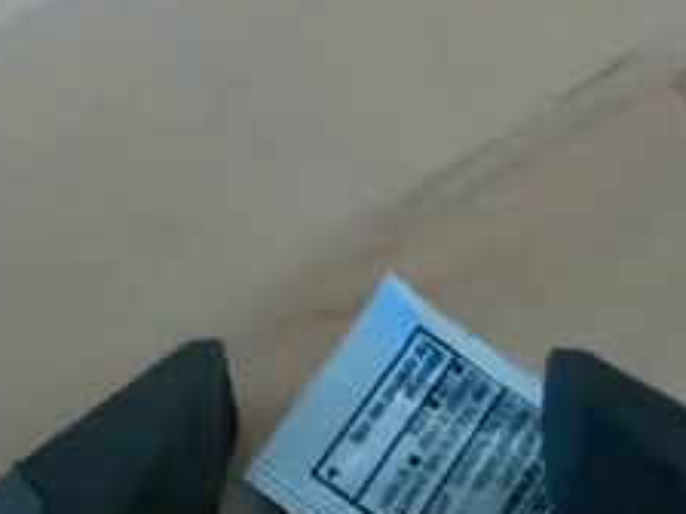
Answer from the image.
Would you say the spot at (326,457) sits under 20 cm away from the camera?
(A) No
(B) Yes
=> B
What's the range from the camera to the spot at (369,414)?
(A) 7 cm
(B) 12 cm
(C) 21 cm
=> B
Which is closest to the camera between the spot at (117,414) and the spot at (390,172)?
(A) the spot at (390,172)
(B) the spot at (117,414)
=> B
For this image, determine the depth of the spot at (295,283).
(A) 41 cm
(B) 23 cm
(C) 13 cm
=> C
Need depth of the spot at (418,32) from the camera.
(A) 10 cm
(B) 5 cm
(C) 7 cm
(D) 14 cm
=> D
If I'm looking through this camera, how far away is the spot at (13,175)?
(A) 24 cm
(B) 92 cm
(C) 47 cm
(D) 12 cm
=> D
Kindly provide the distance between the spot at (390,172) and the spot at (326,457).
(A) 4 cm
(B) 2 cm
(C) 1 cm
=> A
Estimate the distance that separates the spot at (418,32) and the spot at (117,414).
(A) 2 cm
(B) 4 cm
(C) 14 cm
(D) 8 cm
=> D
